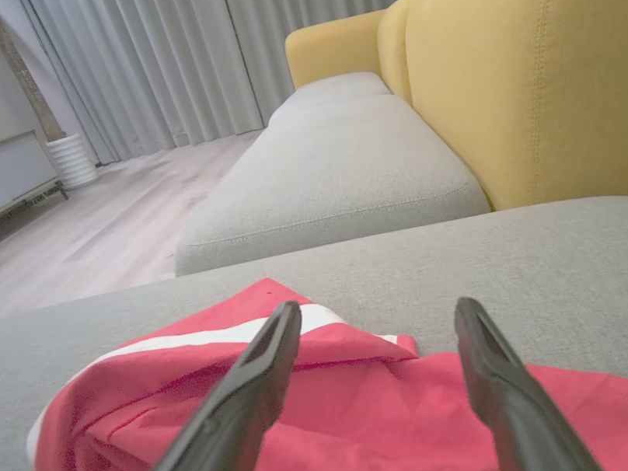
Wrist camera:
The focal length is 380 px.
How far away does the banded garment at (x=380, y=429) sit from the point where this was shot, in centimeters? 18.2 cm.
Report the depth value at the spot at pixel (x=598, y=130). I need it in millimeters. 472 mm.
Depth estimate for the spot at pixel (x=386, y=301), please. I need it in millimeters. 311 mm.
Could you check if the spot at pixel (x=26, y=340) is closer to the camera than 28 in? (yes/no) Yes.
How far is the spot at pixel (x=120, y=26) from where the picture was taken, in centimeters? 356.3 cm.
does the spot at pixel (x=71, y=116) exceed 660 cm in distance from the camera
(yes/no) No.
